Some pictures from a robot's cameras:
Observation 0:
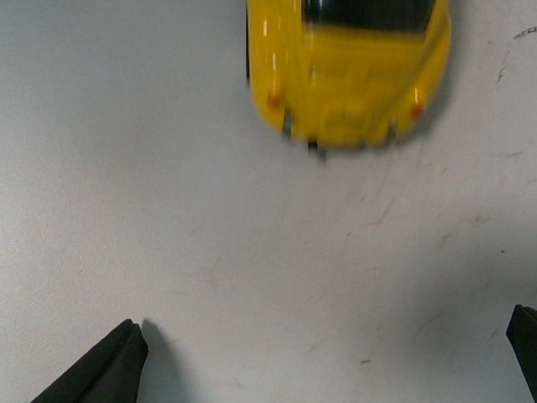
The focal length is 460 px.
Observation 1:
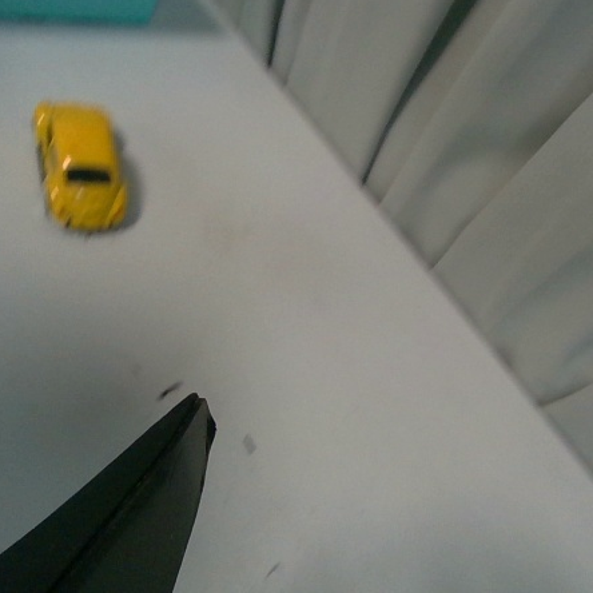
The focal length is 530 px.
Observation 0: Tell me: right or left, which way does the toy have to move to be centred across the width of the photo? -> left
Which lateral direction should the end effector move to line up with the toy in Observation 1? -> left
